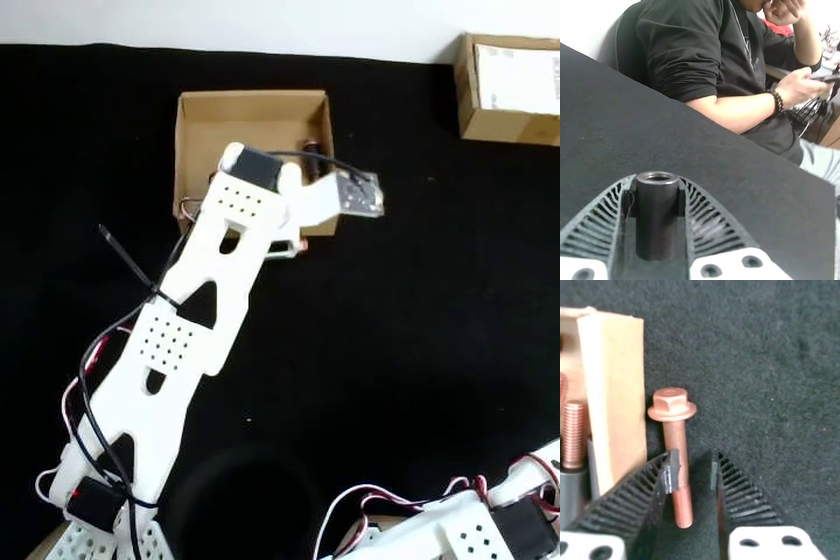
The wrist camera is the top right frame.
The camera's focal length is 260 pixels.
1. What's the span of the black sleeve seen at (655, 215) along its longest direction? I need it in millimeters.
about 42 mm
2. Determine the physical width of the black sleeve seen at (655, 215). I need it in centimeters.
about 2.0 cm
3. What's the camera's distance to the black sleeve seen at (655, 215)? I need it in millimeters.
about 118 mm
